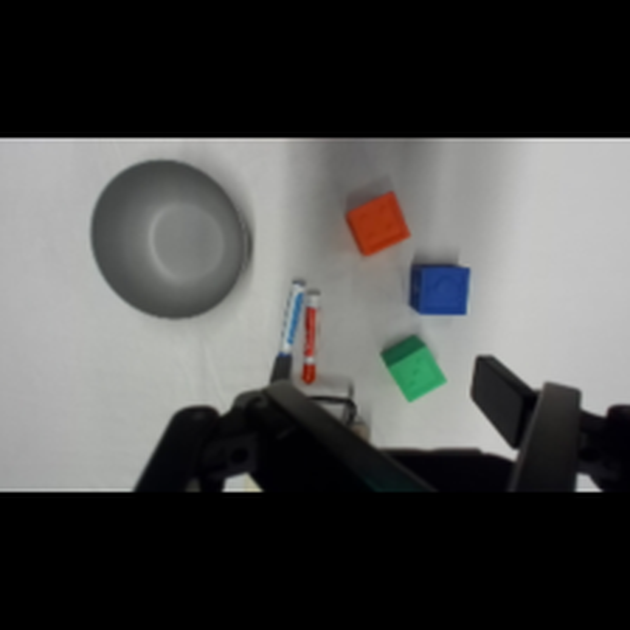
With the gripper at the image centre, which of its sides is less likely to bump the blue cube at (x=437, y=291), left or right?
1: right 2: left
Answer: 2
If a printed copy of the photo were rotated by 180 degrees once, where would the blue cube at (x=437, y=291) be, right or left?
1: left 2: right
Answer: 1
